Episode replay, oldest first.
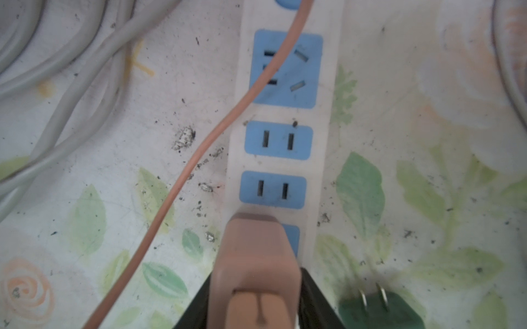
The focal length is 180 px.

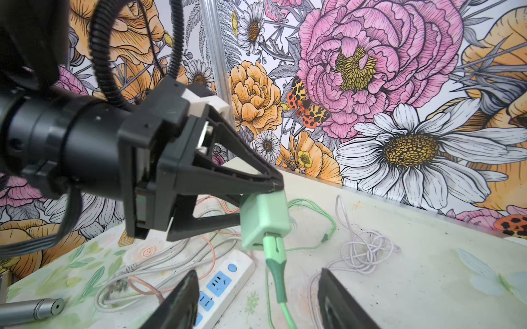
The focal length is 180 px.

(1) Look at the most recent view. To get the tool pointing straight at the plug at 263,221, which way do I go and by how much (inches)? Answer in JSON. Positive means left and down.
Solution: {"left_in": -0.2, "down_in": -0.2}
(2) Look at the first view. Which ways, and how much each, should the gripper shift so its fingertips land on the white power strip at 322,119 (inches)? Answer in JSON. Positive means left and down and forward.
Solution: {"left_in": -1.3, "down_in": -2.7, "forward_in": 1.3}
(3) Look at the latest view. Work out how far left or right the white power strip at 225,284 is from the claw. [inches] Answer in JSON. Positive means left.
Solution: {"left_in": 2.2}
